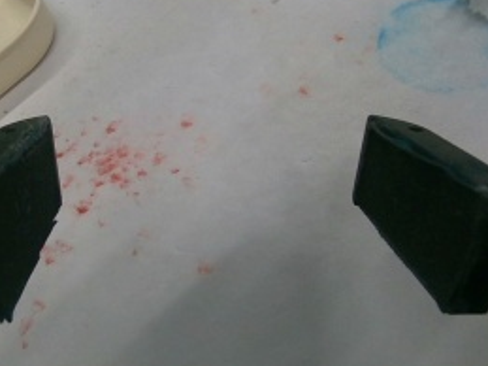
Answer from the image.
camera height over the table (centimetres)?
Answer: 12
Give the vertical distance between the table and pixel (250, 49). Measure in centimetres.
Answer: 0
